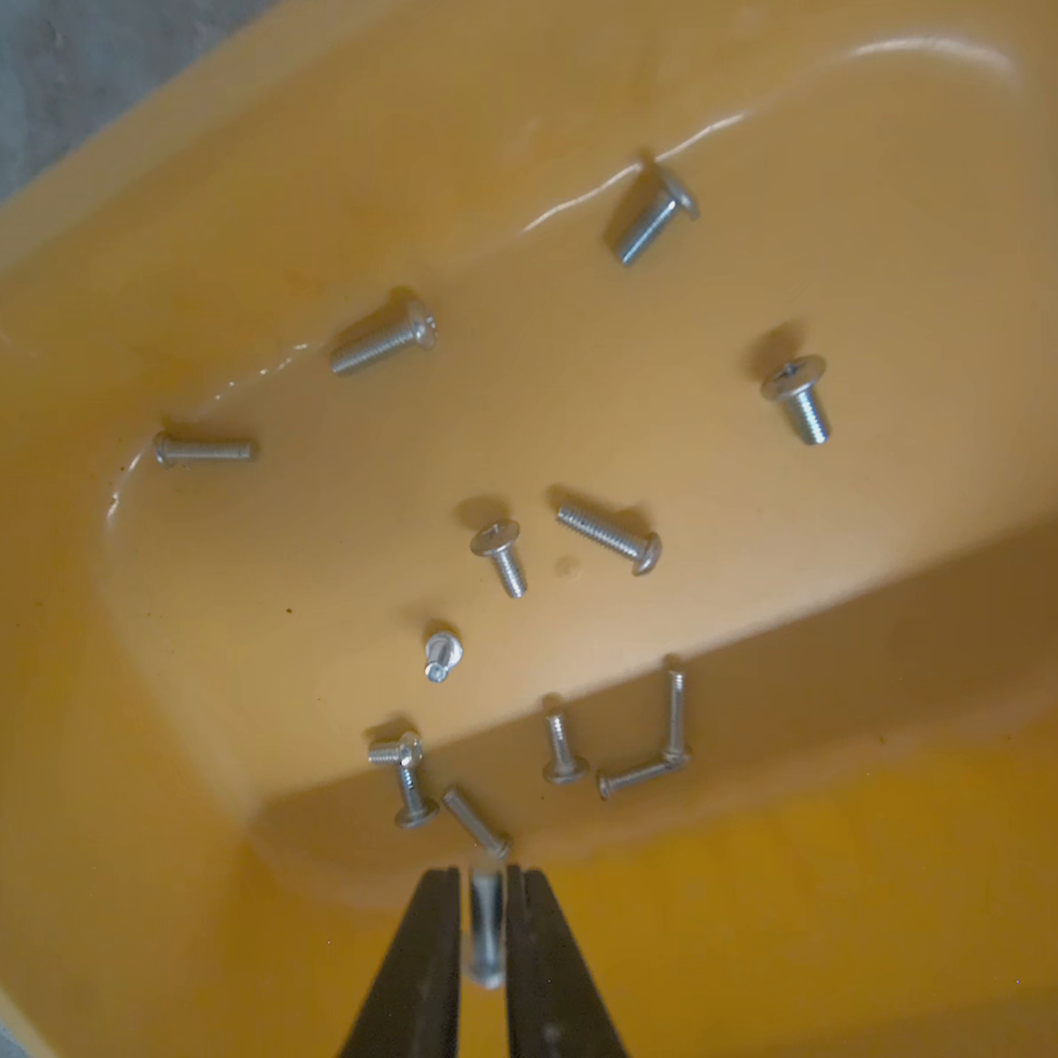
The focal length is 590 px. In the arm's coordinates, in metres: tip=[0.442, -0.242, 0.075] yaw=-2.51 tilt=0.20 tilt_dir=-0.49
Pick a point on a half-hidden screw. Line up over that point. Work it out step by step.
Half-hidden screw: pixel (671, 200)
Spot straight below the gripper: (512, 704)
Offset right in the picture ~ 0.029 m
Offset up in the picture ~ 0.102 m
Picture right, in the arm's axes = (cos(yaw), sin(yaw)) = (cos(-2.51), sin(-2.51)) = (-0.807, -0.590)
Picture up, in the arm's axes = (-sin(yaw), cos(yaw)) = (0.590, -0.807)
Move = offset right * picture right + offset up * picture up = 0.029 * (-0.807, -0.590) + 0.102 * (0.590, -0.807) = (0.037, -0.099) m
Target = tip + move = (0.442, -0.242) + (0.037, -0.099) = (0.479, -0.341) m
Distance to move = sqrt(0.037**2 + (-0.099)**2) = 0.106 m
Already lined up (within 0.02 m)? 0.106 >= 0.02, so no
